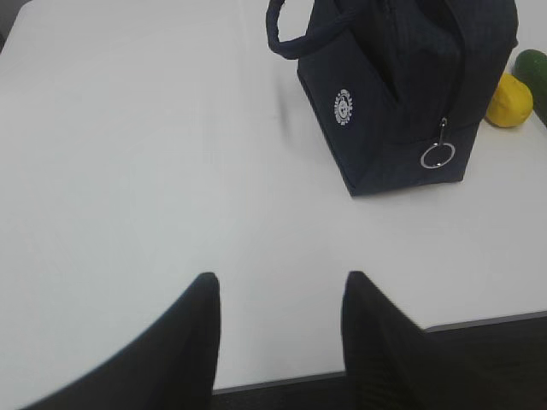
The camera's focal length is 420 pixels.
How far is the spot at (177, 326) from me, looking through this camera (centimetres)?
8.8 centimetres
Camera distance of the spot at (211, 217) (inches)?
15.0 inches
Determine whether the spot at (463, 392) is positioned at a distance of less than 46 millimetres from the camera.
no
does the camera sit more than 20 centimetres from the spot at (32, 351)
yes
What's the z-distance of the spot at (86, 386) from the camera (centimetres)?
6.8 centimetres
